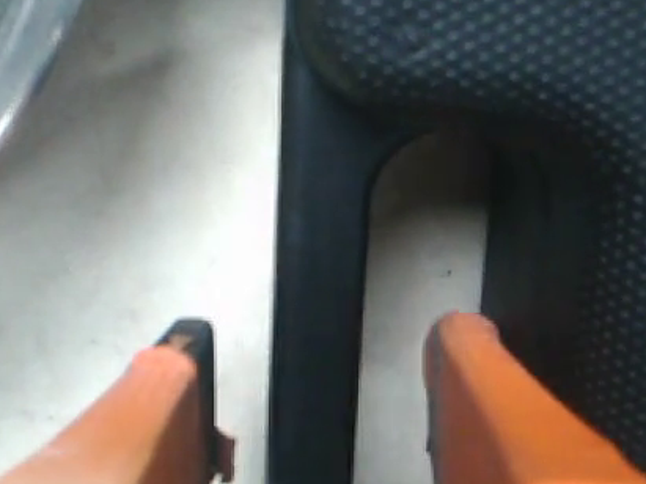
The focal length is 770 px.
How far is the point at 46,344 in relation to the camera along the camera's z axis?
14.7 centimetres

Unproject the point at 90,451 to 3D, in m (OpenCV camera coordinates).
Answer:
(-0.023, 0.021, 0.080)

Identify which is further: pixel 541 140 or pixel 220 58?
pixel 220 58

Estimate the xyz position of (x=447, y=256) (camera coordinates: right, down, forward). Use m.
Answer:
(0.023, 0.003, 0.145)

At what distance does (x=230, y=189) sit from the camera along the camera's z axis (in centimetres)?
14.0

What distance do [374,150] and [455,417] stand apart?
0.037m

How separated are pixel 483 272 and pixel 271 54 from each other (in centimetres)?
5.6

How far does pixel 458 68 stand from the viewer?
8.6 cm

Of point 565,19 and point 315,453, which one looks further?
point 315,453

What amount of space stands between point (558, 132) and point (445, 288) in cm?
6.0

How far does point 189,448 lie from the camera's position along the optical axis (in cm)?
10.0

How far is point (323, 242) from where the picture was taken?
10.4 centimetres

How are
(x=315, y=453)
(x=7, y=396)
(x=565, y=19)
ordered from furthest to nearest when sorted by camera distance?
(x=7, y=396) → (x=315, y=453) → (x=565, y=19)

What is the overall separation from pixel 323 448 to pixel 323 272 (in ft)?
0.086

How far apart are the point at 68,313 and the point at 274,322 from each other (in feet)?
0.177

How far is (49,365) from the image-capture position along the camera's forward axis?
14.8 centimetres

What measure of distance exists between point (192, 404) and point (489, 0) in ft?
0.199

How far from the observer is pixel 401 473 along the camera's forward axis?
0.515 ft

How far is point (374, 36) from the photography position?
85mm

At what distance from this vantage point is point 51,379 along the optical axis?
0.488 feet

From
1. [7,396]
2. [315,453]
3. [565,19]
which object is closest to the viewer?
[565,19]

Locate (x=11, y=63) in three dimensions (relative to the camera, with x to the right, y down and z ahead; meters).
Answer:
(-0.041, -0.023, 0.100)
